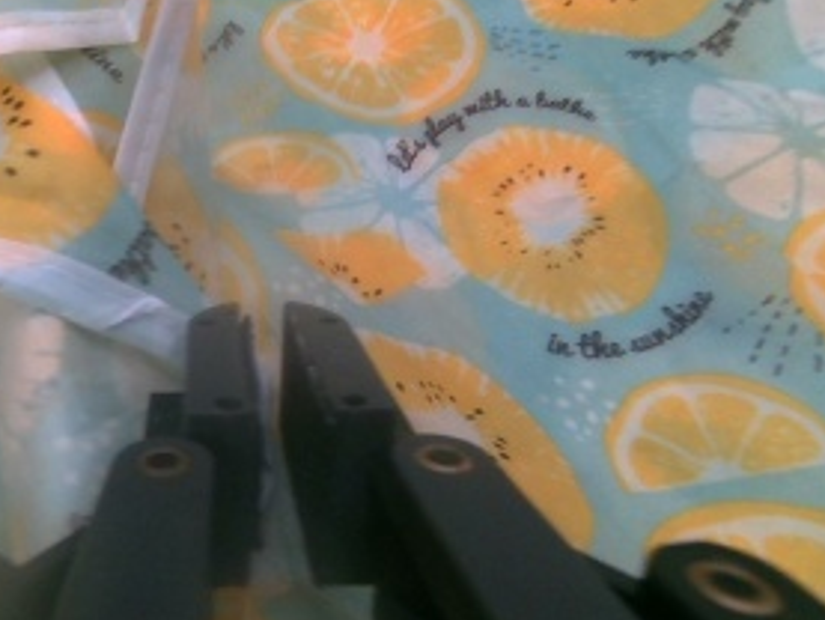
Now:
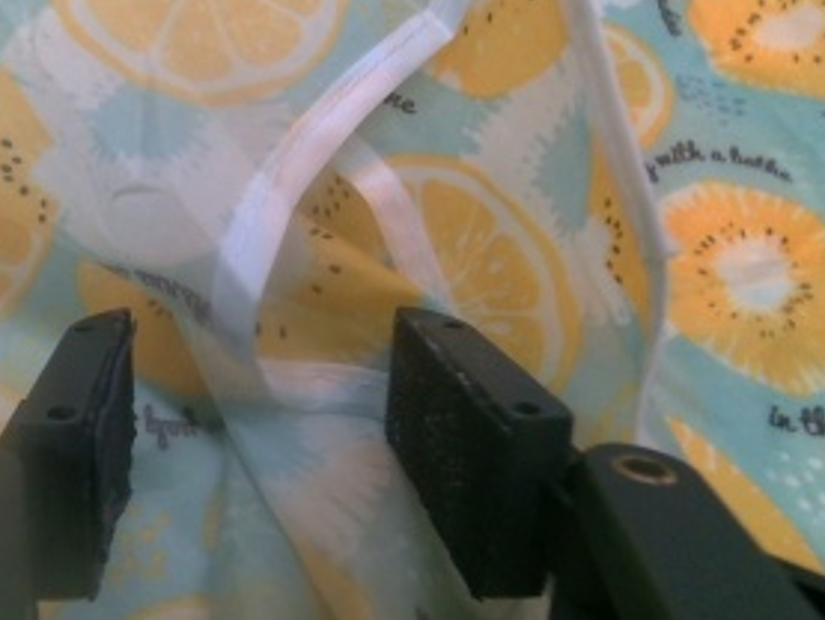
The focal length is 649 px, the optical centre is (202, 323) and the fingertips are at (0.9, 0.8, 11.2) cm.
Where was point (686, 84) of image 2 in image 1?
[500, 35]
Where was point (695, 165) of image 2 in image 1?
[501, 112]
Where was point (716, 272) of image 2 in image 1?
[512, 212]
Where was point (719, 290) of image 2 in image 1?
[513, 228]
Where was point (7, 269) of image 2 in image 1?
out of view
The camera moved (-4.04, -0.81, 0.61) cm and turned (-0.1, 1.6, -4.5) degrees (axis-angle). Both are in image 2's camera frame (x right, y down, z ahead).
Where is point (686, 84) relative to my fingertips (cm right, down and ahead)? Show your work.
In image 1: (500, 35)
Lens distortion: small
Corrected for the turn = (500, 35) rotated by (0.1, -1.6, 4.5) degrees = (500, 61)
Shift in x = 500 - 686 = -186 px
Pixels from centre = 500 - 202 = 298 px
Depth = (focal length * move right - pixels from centre * move ahead) / shift = (649 * (-4.04) - 298 * 0.61) / (-186) = (-2621.96 - 181.78) / (-186) = -2803.74 / (-186) = 15.1 cm
Right of the camera = (x - centre x) * depth / focal length = (686 - 202) * 15.1 / 649 = 11.3 cm
Down from the camera = (y - centre y) * depth / focal length = (84 - 323) * 15.1 / 649 = -5.6 cm
Offset = (right, down, depth) - fingertips = (11.3, -5.6, 15.1) - (0.9, 0.8, 11.2) = (10.4, -6.4, 3.9) cm
Between the fingers? no
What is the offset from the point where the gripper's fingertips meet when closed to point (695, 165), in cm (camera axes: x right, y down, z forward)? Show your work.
In image 1: (501, 112)
Lens distortion: small
Corrected for the turn = (501, 112) rotated by (0.1, -1.6, 4.5) degrees = (495, 137)
Shift in x = 495 - 695 = -200 px
Pixels from centre = 495 - 202 = 293 px
Depth = (focal length * move right - pixels from centre * move ahead) / shift = (649 * (-4.04) - 293 * 0.61) / (-200) = (-2621.96 - 178.73) / (-200) = -2800.69 / (-200) = 14.0 cm
Right of the camera ≈ 10.8 cm
Down from the camera ≈ -3.5 cm
Offset = (right, down, depth) - fingertips = (10.8, -3.5, 14.0) - (0.9, 0.8, 11.2) = (9.9, -4.3, 2.8) cm
Between the fingers? no
